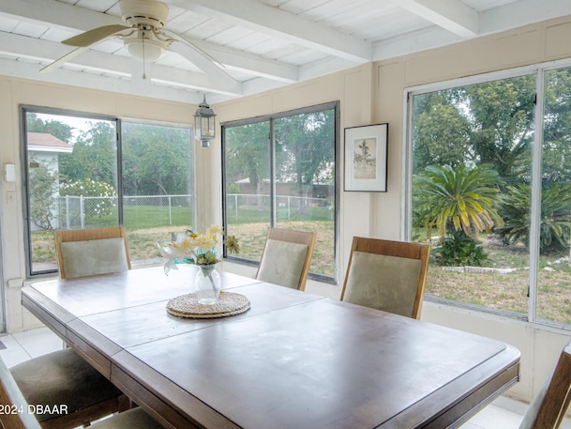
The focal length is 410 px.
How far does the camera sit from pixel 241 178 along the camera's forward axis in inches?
186

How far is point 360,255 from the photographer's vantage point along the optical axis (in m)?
2.35

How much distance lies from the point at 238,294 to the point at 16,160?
2.84 m

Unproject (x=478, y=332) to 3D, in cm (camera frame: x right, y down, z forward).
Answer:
(131, 80, 275)

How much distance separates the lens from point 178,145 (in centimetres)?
491

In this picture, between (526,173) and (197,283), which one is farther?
(526,173)

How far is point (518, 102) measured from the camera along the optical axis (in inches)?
102

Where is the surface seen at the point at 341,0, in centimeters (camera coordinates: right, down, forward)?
(34, -128, 244)

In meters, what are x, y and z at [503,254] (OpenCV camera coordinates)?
(1.46, 0.27, 2.71)

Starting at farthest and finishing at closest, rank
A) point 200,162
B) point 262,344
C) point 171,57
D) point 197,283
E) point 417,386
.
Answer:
point 200,162, point 171,57, point 197,283, point 262,344, point 417,386

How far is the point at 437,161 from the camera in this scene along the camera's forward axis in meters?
3.01

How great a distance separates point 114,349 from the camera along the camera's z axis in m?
1.47

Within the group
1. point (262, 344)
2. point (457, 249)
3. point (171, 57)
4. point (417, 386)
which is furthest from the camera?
point (171, 57)

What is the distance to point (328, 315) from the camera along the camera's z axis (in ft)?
6.10

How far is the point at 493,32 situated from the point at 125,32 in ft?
7.19

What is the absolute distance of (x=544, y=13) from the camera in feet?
7.69

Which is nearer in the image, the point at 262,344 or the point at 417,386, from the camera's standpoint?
the point at 417,386

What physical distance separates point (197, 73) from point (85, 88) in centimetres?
114

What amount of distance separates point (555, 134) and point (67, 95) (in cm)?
412

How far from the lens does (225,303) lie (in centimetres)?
200

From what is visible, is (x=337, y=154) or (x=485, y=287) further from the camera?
(x=337, y=154)

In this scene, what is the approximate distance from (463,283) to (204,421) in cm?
241

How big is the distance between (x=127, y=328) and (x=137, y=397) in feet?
1.65
